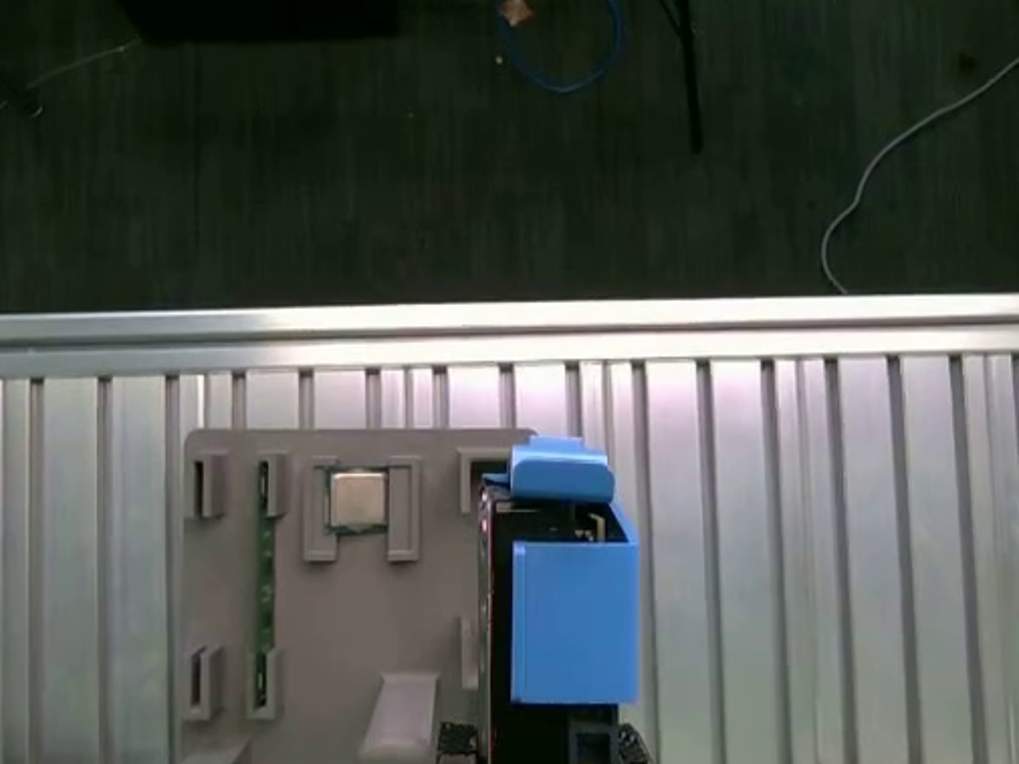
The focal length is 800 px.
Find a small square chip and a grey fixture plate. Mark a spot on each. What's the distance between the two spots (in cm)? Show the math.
Small square chip: at (358, 496), depth ≈ 45.2 cm
Grey fixture plate: at (303, 629), depth ≈ 45.6 cm
Gap in the image plane ≈ 8.3 cm
Depth gap = 45.6 − 45.2 = 0.4 cm
Total distance = √(gap in the image plane² + depth gap²) = √(8.3² + 0.4²) = 8.3 cm
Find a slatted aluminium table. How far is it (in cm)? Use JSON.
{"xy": [858, 587], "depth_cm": 47.7}
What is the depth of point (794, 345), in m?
0.485
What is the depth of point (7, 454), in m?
0.462
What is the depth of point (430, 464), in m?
0.463
